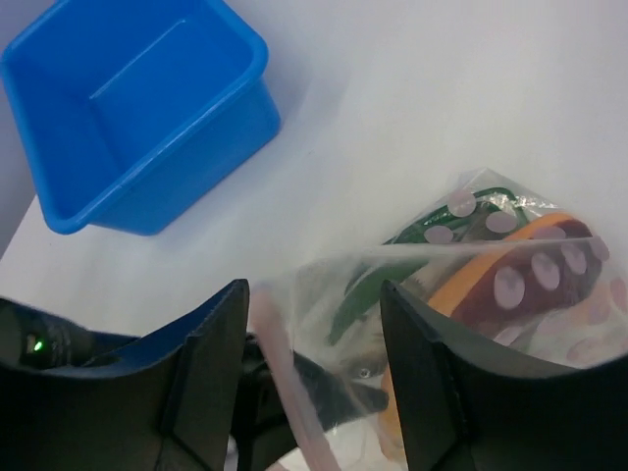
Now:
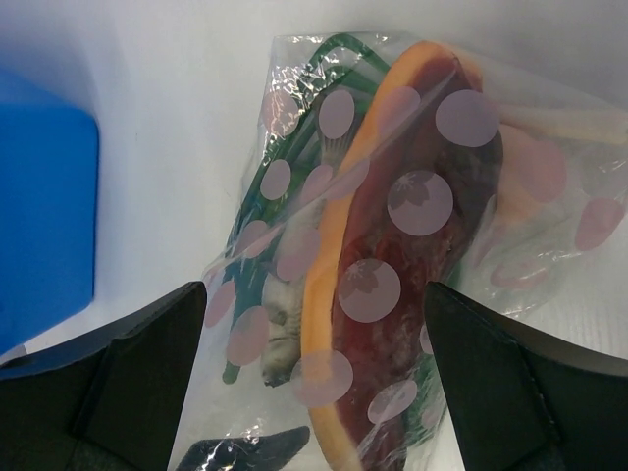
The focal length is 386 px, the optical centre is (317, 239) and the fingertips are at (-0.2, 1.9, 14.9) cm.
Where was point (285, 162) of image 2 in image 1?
[448, 229]
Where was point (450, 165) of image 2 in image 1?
[567, 271]
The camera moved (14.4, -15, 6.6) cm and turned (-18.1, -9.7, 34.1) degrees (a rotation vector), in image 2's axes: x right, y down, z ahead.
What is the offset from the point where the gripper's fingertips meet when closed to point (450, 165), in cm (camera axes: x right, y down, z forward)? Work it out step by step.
Match in image 1: (567, 271)
Lens distortion: small
Corrected for the turn = (567, 271) rotated by (18.1, 9.7, -34.1) degrees = (627, -57)
Parallax in y = -57 - 165 = -222 px
Pixels from centre = -57 - 239 = -296 px
Depth = (focal length · move down - pixels from centre · move ahead) / parallax = (386 · (-15) - (-296) · 6.6) / (-222) = (-5790 - (-1953.6)) / (-222) = -3836.4 / (-222) = 17.3 cm
Right of the camera = (x - centre x) · depth / focal length = (450 - 317) · 17.3 / 386 = 6.0 cm
Down from the camera = (y - centre y) · depth / focal length = (165 - 239) · 17.3 / 386 = -3.3 cm
From the fingertips = (right, down, depth) - fingertips = (6.0, -3.3, 17.3) - (-0.2, 1.9, 14.9) = (6.2, -5.2, 2.4) cm
Would closing now pinch that exact spot? no
